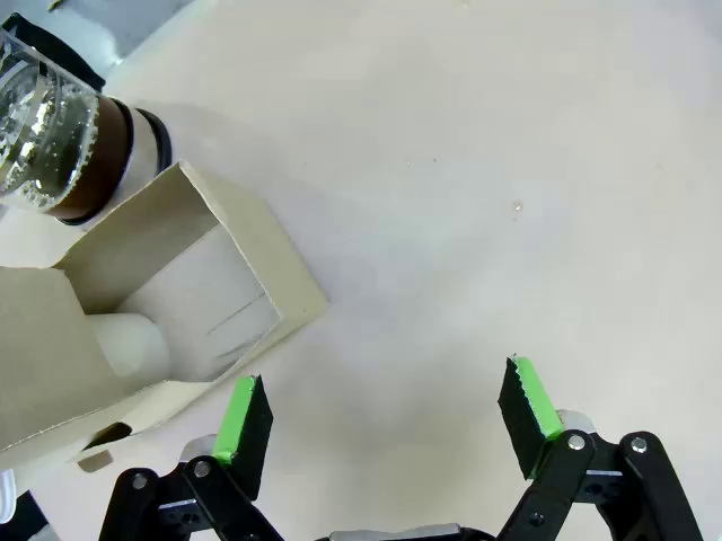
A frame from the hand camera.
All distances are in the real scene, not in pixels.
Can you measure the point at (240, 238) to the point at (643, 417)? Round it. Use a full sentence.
The actual distance between the point at (240, 238) and the point at (643, 417) is close to 26 cm.

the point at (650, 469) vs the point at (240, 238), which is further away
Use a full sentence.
Between the point at (650, 469) and the point at (240, 238), the one lying at greater depth is the point at (240, 238).

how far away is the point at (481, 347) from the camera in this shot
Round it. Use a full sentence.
In camera coordinates, the point at (481, 347) has a depth of 23 cm.

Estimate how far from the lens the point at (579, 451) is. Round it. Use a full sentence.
In this image, the depth of the point at (579, 451) is roughly 8 cm.

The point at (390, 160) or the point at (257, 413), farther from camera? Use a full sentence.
Between the point at (390, 160) and the point at (257, 413), the greater distance from the camera belongs to the point at (390, 160).

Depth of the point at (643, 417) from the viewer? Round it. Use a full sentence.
The point at (643, 417) lies at roughly 21 cm from the camera.

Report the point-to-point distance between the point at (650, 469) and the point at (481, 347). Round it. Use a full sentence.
The point at (650, 469) and the point at (481, 347) sit about 16 cm from each other.

